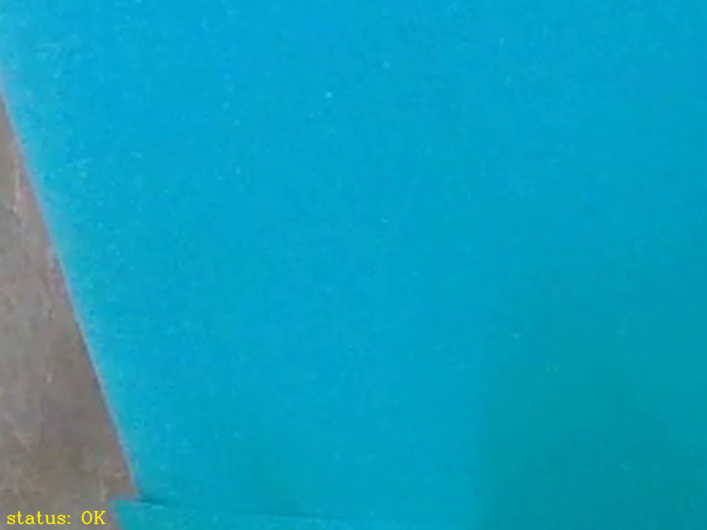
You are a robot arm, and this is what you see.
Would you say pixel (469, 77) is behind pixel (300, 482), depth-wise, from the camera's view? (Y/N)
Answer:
N
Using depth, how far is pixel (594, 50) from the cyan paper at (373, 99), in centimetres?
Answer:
2.3 cm
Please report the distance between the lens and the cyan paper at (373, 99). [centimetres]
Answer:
8.3 cm
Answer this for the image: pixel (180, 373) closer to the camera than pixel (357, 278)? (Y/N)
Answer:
N
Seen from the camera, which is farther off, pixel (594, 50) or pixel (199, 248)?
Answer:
pixel (199, 248)
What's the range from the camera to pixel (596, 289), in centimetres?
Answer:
6.8 cm
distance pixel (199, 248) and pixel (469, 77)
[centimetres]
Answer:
4.9 cm
